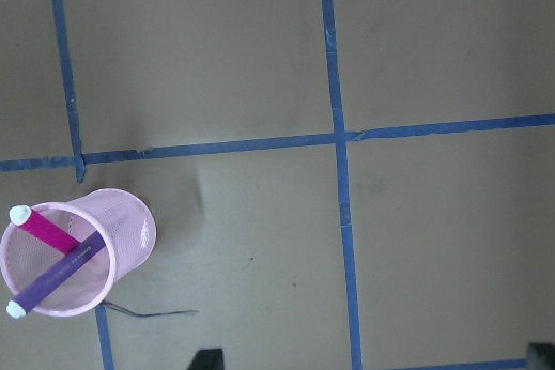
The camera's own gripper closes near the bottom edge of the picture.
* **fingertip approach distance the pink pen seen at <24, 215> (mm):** 201
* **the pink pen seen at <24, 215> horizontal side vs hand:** left
